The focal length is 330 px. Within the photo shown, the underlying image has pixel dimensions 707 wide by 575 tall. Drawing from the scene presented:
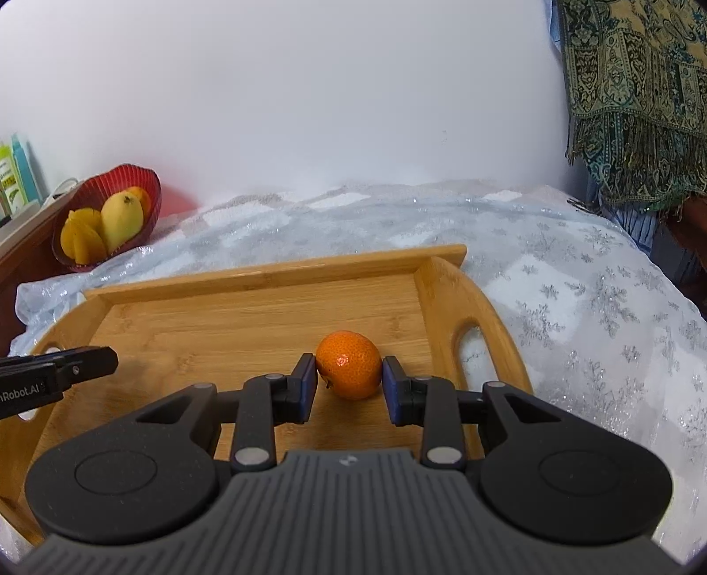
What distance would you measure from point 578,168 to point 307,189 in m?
0.520

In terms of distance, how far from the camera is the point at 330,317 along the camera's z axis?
0.227m

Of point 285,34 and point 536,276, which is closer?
point 536,276

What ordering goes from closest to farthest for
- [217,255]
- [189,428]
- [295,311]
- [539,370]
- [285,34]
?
[189,428]
[539,370]
[295,311]
[217,255]
[285,34]

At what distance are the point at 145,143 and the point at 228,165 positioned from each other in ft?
0.601

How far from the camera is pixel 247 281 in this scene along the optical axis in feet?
0.852

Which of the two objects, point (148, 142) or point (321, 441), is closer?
point (321, 441)

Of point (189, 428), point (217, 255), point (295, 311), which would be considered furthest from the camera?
point (217, 255)

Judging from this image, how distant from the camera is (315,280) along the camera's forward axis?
25.8cm

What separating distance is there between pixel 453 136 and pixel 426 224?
0.251 m

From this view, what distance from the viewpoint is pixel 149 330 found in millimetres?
240

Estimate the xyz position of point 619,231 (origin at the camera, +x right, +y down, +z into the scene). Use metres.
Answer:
(0.342, -0.065, 0.311)

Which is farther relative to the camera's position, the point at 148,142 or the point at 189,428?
the point at 148,142

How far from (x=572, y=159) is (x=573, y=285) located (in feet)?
1.103

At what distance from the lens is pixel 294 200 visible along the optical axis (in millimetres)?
508

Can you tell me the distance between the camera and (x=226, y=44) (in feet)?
1.314

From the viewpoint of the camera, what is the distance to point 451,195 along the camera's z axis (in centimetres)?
41.5

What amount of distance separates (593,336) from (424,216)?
0.228 metres

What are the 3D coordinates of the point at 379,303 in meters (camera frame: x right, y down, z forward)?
(0.020, 0.015, 0.230)

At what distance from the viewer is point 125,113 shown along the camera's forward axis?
45.2 centimetres

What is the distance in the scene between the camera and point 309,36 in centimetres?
40.0

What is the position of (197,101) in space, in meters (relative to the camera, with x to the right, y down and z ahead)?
(-0.263, -0.310, 0.456)

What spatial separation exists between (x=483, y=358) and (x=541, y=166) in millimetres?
505
